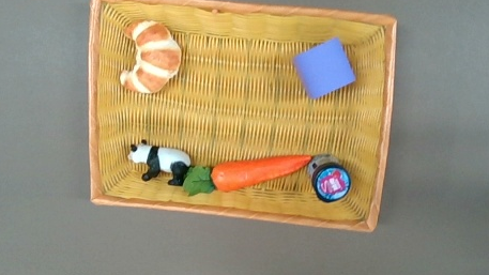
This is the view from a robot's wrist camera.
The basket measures 28 cm across.
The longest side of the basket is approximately 40 cm.
